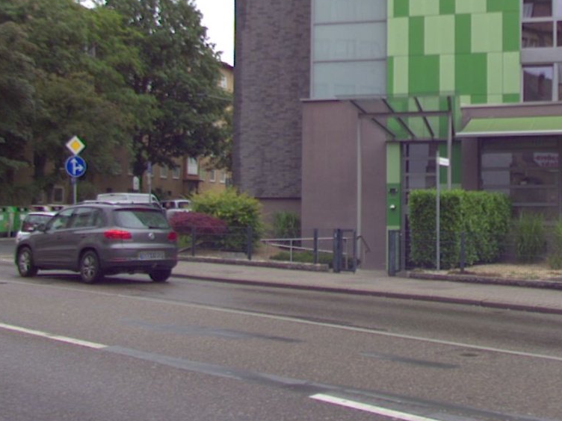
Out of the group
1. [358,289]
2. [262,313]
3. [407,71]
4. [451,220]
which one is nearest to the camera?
[262,313]

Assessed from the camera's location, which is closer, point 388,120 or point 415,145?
point 388,120

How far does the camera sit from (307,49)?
27.1 m

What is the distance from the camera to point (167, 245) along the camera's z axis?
1533 cm

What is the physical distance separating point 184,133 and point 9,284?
47701 millimetres

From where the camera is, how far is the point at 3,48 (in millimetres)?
41914

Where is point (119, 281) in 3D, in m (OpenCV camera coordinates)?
(-3.09, 1.35, 15.32)

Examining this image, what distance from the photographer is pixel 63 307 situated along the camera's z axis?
12.3m

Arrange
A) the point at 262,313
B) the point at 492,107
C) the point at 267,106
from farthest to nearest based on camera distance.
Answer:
the point at 267,106
the point at 492,107
the point at 262,313

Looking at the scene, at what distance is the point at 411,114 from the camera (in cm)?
2362

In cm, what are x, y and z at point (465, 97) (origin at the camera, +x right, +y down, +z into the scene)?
(585, -348, 2299)

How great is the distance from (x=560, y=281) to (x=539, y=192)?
6111mm

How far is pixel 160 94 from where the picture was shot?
63523 mm

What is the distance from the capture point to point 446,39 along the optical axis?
23.2 m

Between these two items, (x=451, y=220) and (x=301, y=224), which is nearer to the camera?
(x=451, y=220)

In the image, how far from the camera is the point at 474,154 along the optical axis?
20784 millimetres

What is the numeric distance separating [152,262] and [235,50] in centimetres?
1461

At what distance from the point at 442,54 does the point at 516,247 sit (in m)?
7.53

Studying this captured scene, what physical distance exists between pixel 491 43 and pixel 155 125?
43.7m

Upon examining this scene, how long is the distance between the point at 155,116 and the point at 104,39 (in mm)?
6755

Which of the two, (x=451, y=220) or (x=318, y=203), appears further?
(x=318, y=203)

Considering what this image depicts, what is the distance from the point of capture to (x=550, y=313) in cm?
1117

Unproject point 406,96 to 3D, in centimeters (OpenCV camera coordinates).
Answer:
(408, -358, 2367)
